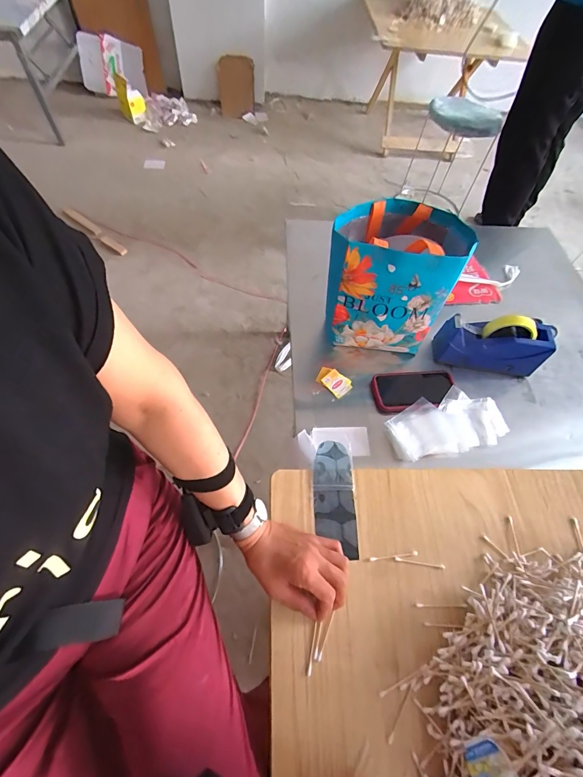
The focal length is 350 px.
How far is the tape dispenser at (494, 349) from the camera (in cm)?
72.5
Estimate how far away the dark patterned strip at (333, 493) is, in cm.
54.8
